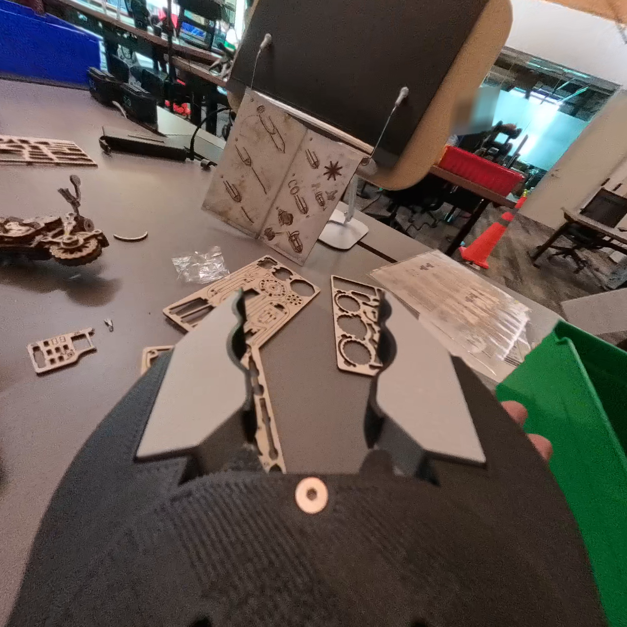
Euclidean the dark board seen at column 355, row 57–the cut-out sheet seen at column 271, row 292 - 0.33 metres.
nearer of the plastic-wrapped sheet seen at column 452, row 305 and pixel column 88, row 47 - The plastic-wrapped sheet seen at column 452, row 305.
camera-to-partly built wooden model seen at column 51, row 234 distance - 0.23 metres.
depth at the dark board seen at column 355, row 57 - 0.34 metres.
distance camera to the cut-out sheet seen at column 271, row 292 - 0.31 metres.
depth reading for the green bin seen at column 576, row 407 - 0.19 metres.
the illustrated sheet seen at column 281, row 180 distance to camera - 0.37 metres.
